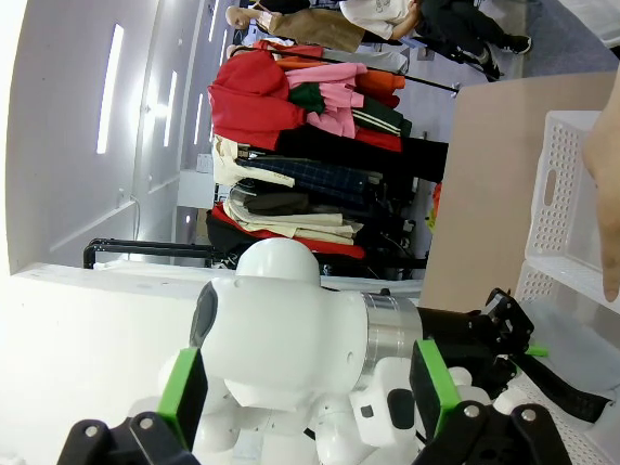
> What's the length of the vector from pixel [396, 331] to pixel [134, 201]?
(A) 8.06 m
(B) 3.74 m
(C) 17.39 m
(D) 37.51 m
(B) 3.74 m
> Depth reading at pixel [295, 7]?
(A) 1.34 m
(B) 2.72 m
(B) 2.72 m
> distance camera pixel [278, 76]
(A) 1.03 m
(B) 1.61 m
(B) 1.61 m
> Which one is closer up, pixel [20, 418] or pixel [84, 440]?
(A) pixel [20, 418]
(B) pixel [84, 440]
(B) pixel [84, 440]
> depth from camera for pixel [396, 331]
(A) 0.88 m
(B) 0.16 m
(C) 0.29 m
(D) 0.50 m
(C) 0.29 m
> From this vantage point, how far off is pixel [73, 162]?
(A) 0.60 m
(B) 1.16 m
(C) 0.31 m
(D) 2.25 m
(D) 2.25 m
> Measure pixel [295, 7] to pixel [278, 76], straight line.
(A) 1.55 m
(B) 1.01 m
(A) 1.55 m
> how far away is pixel [134, 201] from the camera in this shot
(A) 3.56 m
(B) 1.83 m
(A) 3.56 m
